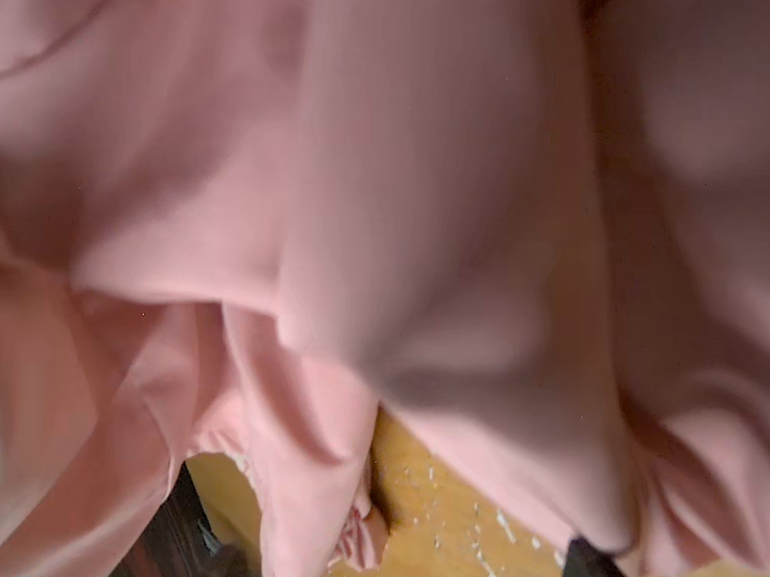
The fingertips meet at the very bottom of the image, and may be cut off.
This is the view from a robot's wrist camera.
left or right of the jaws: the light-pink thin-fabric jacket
Left
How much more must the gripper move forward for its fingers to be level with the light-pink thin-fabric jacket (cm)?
Approximately 3.6 cm
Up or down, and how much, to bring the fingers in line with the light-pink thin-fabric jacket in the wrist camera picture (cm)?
Up 7.3 cm
